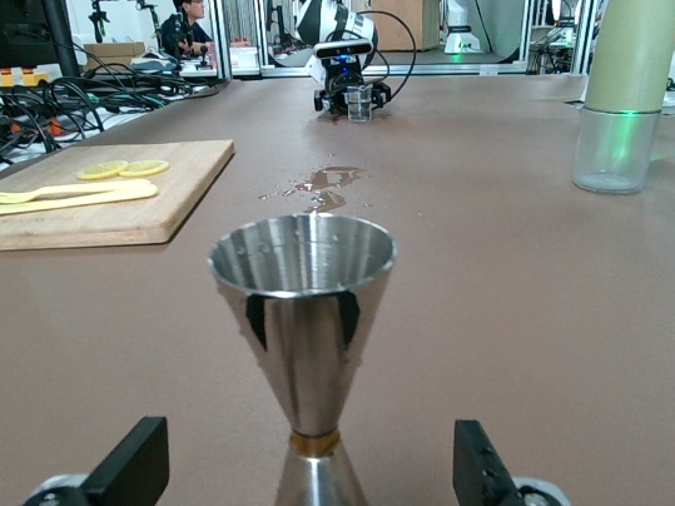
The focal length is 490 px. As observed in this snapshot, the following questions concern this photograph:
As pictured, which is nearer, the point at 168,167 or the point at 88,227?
the point at 88,227

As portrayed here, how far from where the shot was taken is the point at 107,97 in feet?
3.76

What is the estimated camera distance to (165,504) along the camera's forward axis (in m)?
0.19

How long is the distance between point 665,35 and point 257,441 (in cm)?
50.1

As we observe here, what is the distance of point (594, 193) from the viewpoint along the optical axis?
0.51 metres

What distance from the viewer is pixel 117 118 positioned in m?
1.07

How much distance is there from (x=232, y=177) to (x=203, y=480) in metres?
0.45

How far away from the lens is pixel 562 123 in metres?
0.85

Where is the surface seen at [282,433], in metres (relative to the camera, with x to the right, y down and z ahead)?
(-0.025, 0.082, 0.220)

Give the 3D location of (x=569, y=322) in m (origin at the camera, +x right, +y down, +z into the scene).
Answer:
(0.141, 0.042, 0.293)

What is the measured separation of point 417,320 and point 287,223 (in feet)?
0.58

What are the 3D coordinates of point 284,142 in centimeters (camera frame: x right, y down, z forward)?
(-8.3, -17.6, 77.0)

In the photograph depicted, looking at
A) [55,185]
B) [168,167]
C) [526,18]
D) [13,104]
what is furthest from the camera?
[526,18]

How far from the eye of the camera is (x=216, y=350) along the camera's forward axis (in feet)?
0.92

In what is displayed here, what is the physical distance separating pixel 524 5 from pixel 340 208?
2.22 metres

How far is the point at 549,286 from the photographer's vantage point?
333mm

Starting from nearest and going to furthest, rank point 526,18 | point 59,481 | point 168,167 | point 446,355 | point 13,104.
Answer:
point 59,481 → point 446,355 → point 168,167 → point 13,104 → point 526,18

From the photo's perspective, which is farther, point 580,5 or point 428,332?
point 580,5

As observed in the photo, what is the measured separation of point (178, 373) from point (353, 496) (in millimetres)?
128

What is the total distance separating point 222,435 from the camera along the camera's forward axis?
0.724ft

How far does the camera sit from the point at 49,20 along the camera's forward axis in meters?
1.14

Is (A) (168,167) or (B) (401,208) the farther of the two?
(A) (168,167)

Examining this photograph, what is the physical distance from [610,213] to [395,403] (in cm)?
33.6
